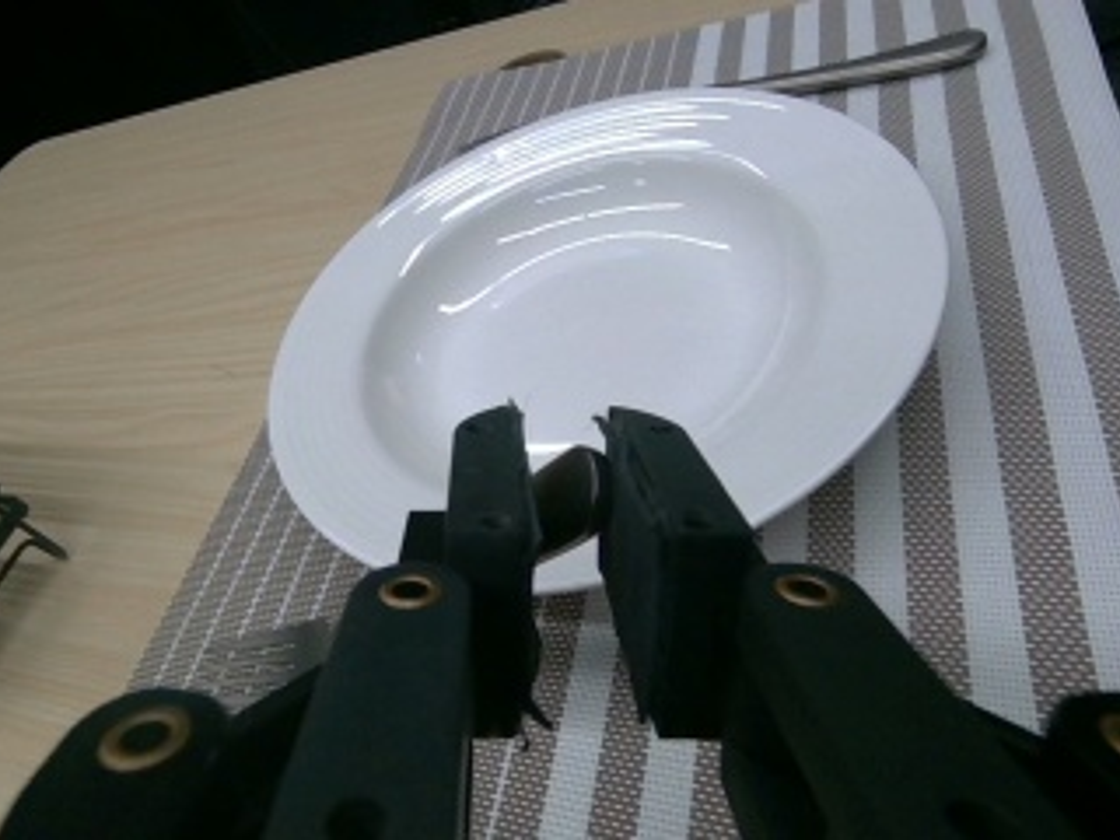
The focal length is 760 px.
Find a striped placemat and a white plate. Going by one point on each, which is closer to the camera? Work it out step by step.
Striped placemat: pixel (1023, 516), depth ~ 18.3 cm
White plate: pixel (670, 257), depth ~ 27.3 cm
Compare the depths: 18.3 < 27.3
Answer: striped placemat
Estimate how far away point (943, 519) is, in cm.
18.9
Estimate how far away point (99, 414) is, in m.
0.365
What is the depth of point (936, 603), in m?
0.178
